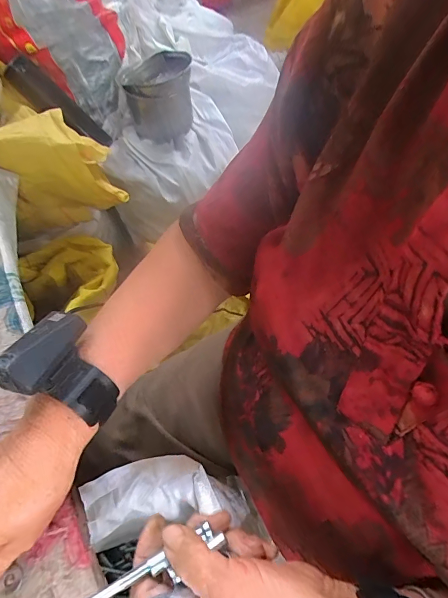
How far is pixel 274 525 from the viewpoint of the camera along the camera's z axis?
34.9 centimetres

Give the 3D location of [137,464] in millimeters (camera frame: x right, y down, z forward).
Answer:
(-85, 164, 377)

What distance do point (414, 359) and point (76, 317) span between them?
0.788 feet

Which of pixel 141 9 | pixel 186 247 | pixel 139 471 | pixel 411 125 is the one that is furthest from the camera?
pixel 141 9

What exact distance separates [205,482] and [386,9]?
1.291 ft

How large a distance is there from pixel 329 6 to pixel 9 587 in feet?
1.429

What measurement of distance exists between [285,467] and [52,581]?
0.189 meters

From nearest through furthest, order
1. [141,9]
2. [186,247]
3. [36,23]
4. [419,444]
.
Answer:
[419,444] → [186,247] → [36,23] → [141,9]

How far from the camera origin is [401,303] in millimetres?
195

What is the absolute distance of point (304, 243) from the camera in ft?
0.792

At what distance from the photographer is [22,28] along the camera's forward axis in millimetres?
704

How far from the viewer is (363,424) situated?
0.755 ft

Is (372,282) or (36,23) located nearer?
(372,282)

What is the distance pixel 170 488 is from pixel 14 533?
0.153m

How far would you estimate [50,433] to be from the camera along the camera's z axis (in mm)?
277

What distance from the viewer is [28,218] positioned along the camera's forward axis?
0.689 meters

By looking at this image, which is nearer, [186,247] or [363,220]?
[363,220]

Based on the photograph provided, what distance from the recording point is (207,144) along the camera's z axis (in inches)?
32.38

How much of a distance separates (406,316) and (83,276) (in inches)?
26.11

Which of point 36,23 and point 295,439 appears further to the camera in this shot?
point 36,23

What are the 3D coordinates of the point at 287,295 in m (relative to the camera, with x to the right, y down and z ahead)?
(0.041, -0.002, 0.244)

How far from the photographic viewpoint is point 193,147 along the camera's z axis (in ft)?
2.642

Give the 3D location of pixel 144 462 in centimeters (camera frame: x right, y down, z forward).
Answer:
(-7.9, 16.3, 37.9)
